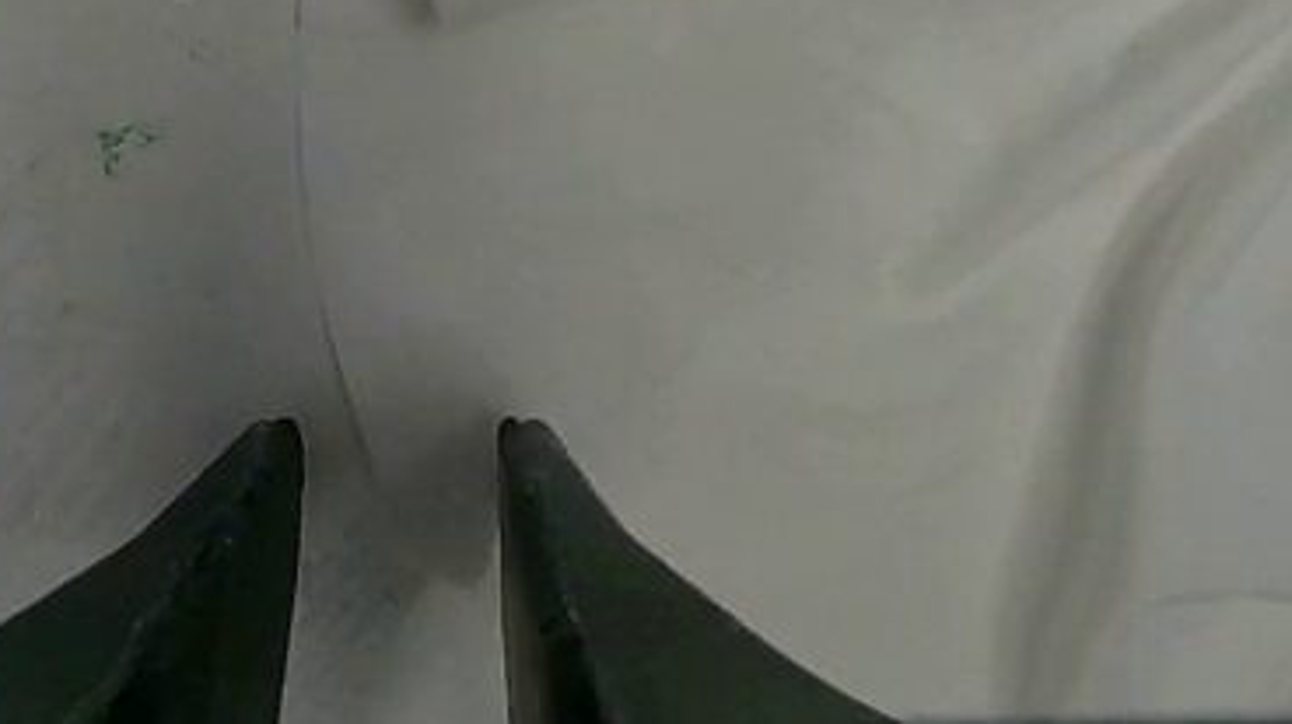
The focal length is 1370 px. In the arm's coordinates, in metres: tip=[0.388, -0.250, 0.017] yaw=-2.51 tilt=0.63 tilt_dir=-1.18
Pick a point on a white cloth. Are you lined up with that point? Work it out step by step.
White cloth: pixel (940, 64)
Going straight down, the gripper lands at: (396, 421)
Gap right in the image: about 0.062 m
Gap up in the image: about 0.039 m
Image right, in the arm's axes = (cos(yaw), sin(yaw)) = (cos(-2.51), sin(-2.51)) = (-0.807, -0.590)
Image up, in the arm's axes = (-sin(yaw), cos(yaw)) = (0.590, -0.807)
Move = gap right * image right + gap up * image up = 0.062 * (-0.807, -0.590) + 0.039 * (0.590, -0.807) = (-0.027, -0.068) m
New position = tip + move = (0.388, -0.250) + (-0.027, -0.068) = (0.361, -0.318) m
Length of the move = sqrt((-0.027)^2 + (-0.068)^2) = 0.073 m
Lined up (within 0.02 m)? 0.073 >= 0.02, so no
